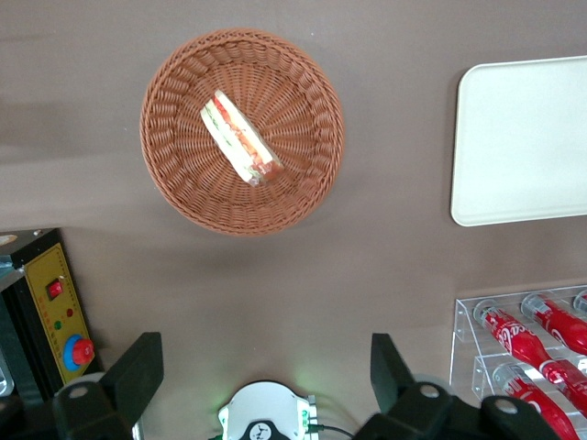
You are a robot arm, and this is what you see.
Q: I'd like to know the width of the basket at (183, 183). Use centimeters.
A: Approximately 29.3 cm
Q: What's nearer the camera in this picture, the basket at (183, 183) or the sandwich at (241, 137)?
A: The sandwich
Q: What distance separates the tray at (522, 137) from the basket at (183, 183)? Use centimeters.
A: Approximately 57.0 cm
